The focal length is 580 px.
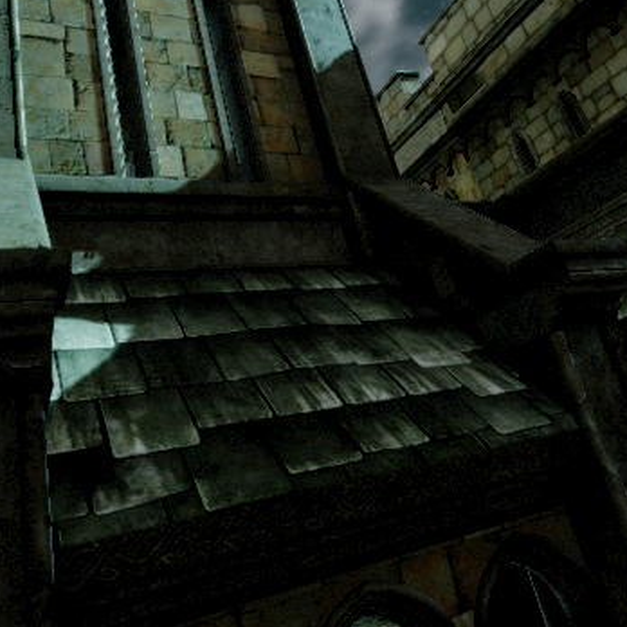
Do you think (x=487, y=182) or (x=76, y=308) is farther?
(x=487, y=182)

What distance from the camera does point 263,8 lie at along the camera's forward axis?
569 centimetres

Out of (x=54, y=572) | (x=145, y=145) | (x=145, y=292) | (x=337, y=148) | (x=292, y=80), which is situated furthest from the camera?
(x=292, y=80)

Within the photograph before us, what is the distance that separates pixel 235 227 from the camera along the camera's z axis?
15.0ft

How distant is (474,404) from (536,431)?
327mm

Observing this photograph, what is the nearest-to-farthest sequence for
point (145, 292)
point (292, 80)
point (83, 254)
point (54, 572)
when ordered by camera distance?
1. point (54, 572)
2. point (145, 292)
3. point (83, 254)
4. point (292, 80)

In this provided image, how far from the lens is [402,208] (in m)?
4.31

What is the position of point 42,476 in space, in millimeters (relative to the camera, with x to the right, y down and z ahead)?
(-943, 557, 1990)

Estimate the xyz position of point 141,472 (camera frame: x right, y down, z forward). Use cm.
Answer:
(-71, 64, 237)

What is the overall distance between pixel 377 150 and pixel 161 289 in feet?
8.59

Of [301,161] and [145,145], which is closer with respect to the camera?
[145,145]

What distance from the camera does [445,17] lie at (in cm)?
1063

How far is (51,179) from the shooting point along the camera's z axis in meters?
3.83

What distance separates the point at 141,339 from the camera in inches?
126

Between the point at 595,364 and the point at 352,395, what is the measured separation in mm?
1482

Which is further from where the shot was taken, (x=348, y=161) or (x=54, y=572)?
(x=348, y=161)

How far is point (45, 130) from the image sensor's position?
163 inches

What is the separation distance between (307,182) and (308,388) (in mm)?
2543

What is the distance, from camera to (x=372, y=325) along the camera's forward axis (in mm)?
3906

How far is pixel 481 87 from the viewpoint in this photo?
10.1m

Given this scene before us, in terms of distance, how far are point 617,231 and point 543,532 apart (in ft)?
8.43

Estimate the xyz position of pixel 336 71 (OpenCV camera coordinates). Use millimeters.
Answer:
(212, -2366, 5441)

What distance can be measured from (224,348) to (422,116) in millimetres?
9427
